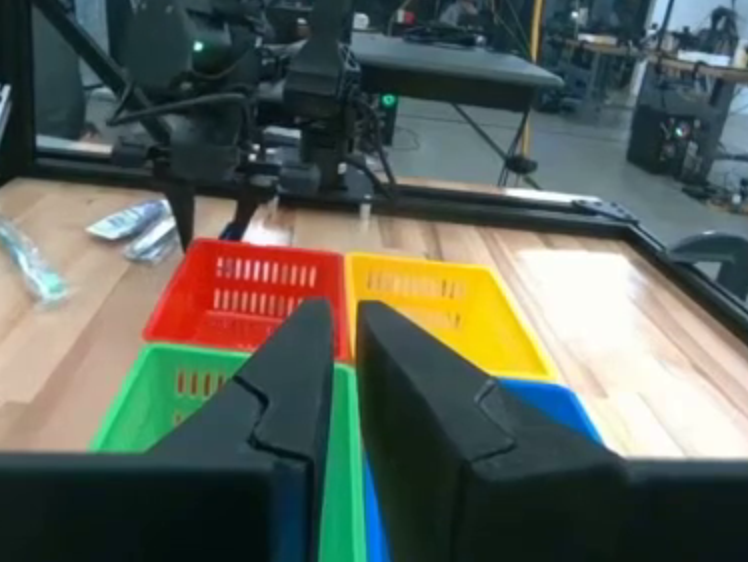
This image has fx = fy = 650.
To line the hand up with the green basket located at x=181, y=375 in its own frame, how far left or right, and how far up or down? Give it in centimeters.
You'd move 7.2 centimeters left and 14.6 centimeters down.
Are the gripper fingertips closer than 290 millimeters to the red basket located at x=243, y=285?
No.
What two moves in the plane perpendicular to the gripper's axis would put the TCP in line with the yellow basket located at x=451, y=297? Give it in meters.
Shift 0.105 meters right and 0.177 meters down.
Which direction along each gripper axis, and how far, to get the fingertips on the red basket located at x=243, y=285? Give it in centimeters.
The gripper should go 5.1 centimeters left, 16.8 centimeters down and 34.4 centimeters forward.
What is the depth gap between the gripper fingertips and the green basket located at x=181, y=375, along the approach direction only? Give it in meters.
0.196 meters ahead.
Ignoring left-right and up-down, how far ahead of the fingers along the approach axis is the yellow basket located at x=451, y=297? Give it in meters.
0.341 meters more.
